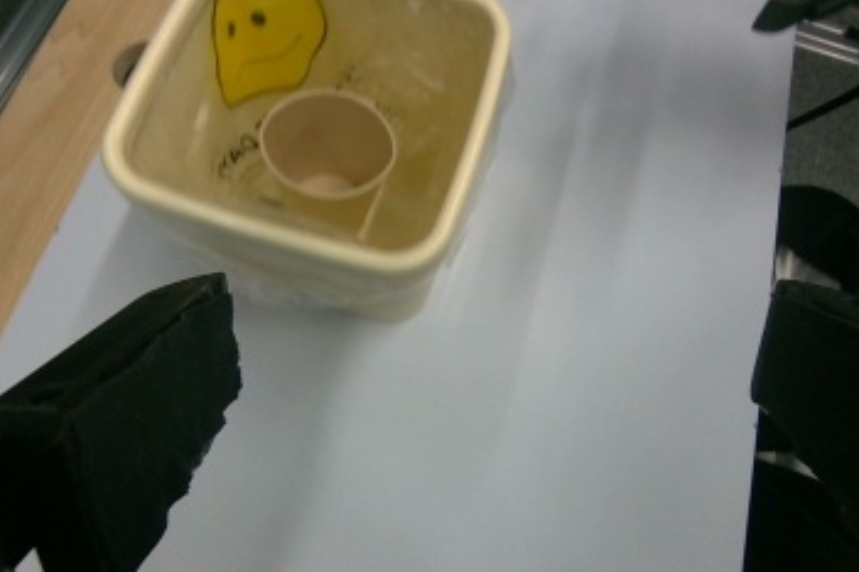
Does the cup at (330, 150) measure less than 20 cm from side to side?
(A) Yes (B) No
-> A
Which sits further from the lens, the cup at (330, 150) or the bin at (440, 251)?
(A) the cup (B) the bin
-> A
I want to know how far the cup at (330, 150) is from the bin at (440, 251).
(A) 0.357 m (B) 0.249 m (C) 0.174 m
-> C
